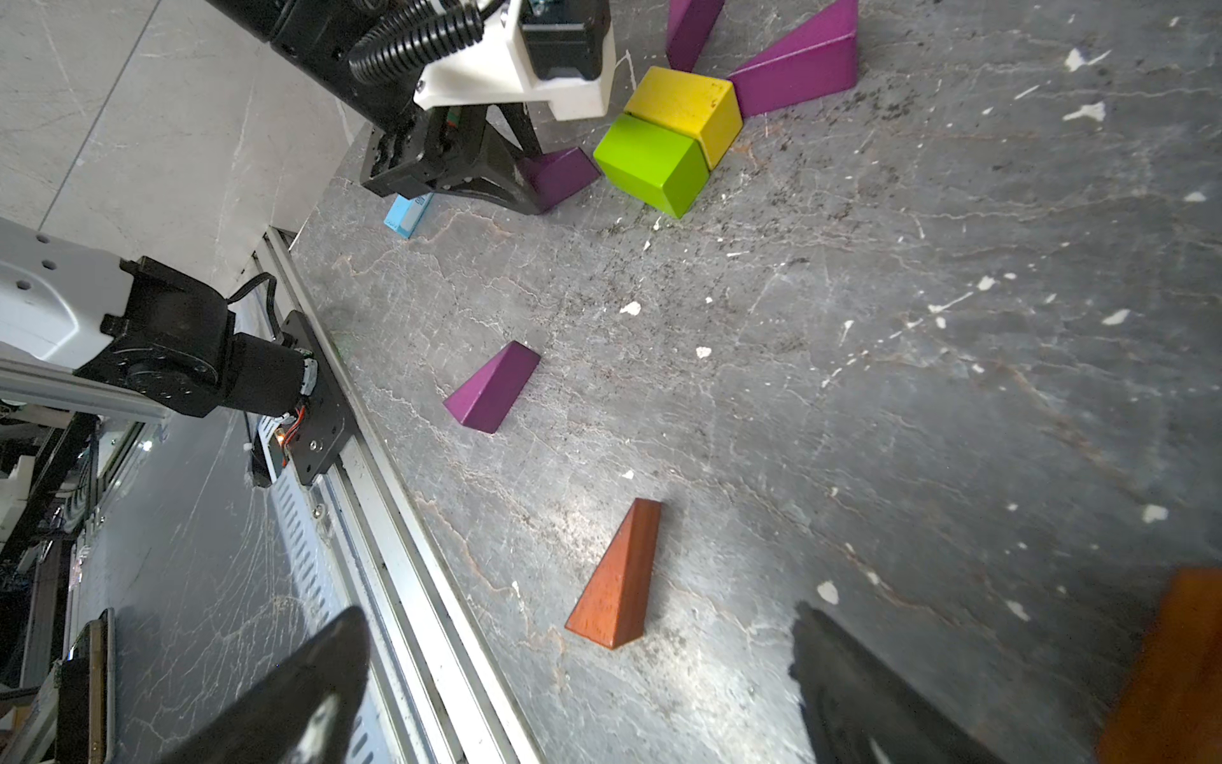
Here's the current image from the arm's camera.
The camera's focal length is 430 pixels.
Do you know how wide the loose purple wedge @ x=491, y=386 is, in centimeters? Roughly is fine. roughly 3 centimeters
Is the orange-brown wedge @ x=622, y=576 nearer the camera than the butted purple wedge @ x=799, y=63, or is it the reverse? the orange-brown wedge
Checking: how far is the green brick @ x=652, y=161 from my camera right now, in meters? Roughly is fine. roughly 0.24 meters
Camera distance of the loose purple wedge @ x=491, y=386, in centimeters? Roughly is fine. roughly 26 centimeters
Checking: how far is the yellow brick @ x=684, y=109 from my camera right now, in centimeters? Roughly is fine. roughly 23 centimeters
